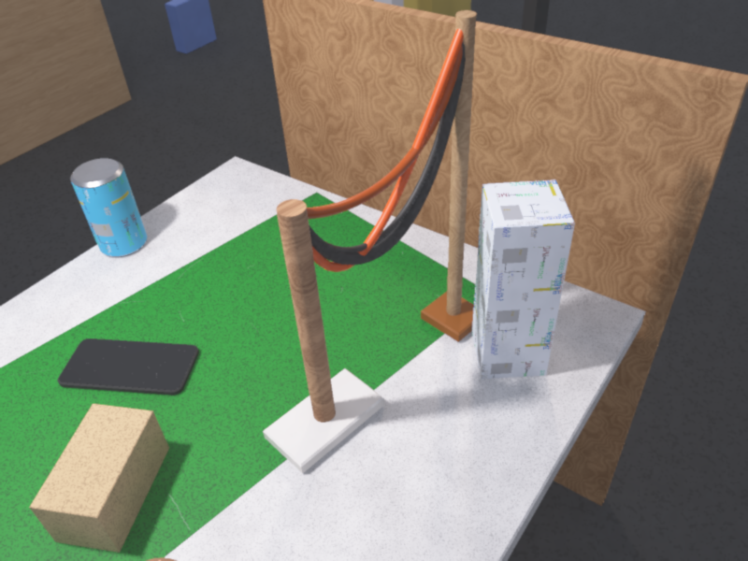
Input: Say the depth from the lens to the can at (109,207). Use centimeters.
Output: The can at (109,207) sits about 85.8 cm away.
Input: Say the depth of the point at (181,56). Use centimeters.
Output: The point at (181,56) sits about 301.3 cm away.
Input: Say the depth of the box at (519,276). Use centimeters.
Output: The box at (519,276) sits about 62.3 cm away.
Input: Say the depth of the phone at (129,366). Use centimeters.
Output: The phone at (129,366) sits about 74.9 cm away.
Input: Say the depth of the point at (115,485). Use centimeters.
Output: The point at (115,485) sits about 57.7 cm away.
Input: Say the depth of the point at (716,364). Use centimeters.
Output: The point at (716,364) sits about 152.0 cm away.
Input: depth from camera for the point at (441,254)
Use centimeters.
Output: 88.4 cm, roughly.
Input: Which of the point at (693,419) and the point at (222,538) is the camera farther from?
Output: Looks like the point at (693,419).
